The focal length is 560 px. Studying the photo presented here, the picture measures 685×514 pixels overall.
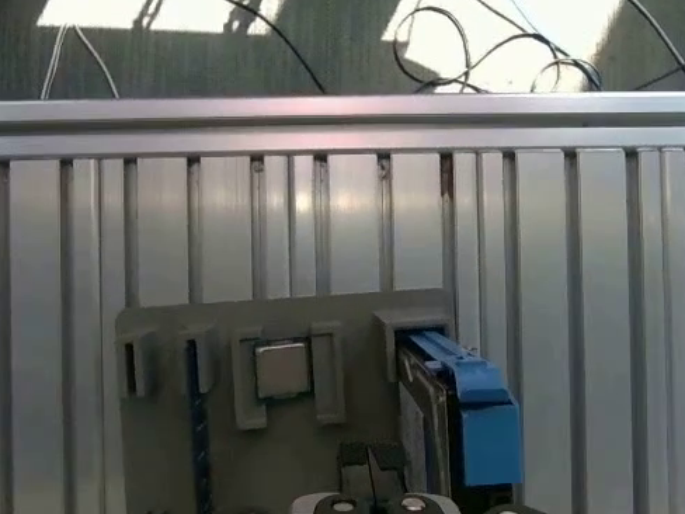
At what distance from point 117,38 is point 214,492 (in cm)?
111.8

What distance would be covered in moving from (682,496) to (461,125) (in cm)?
27.8

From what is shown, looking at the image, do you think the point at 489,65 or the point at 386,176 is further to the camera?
the point at 489,65

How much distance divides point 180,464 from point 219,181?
17.5 cm

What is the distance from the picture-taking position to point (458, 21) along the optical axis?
3.975 ft

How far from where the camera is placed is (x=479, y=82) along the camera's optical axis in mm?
1217

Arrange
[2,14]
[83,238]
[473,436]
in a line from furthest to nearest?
[2,14] > [83,238] > [473,436]

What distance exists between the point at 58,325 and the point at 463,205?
0.27 meters

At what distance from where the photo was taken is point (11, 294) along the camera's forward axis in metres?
0.34

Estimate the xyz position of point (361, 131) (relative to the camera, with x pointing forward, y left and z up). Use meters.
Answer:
(0.353, -0.012, 0.080)

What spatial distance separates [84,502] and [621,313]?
1.178 ft

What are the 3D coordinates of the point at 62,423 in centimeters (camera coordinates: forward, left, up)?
(34.2, 17.5, -10.4)

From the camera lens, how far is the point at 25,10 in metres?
1.17

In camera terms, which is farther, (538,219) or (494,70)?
(494,70)

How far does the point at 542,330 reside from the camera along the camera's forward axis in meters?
0.36

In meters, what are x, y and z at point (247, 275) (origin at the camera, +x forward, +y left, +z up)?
(0.349, 0.059, -0.012)

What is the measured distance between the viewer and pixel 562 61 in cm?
122.2

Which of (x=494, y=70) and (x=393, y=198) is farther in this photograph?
(x=494, y=70)

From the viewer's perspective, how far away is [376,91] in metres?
1.21

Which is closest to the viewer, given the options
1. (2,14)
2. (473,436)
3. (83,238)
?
(473,436)

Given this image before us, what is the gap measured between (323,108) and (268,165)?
0.162 ft

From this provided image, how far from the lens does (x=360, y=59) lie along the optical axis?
3.943ft

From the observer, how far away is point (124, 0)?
1.18 m
